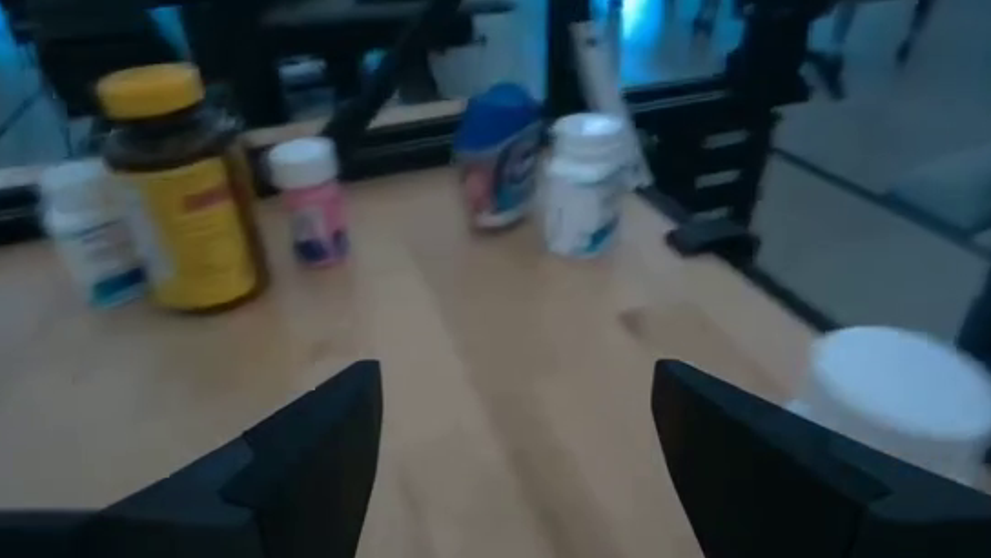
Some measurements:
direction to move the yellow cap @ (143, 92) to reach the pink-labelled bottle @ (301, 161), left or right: right
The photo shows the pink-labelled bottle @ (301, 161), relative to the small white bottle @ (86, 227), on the right.
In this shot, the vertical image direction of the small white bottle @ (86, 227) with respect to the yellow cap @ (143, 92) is down.
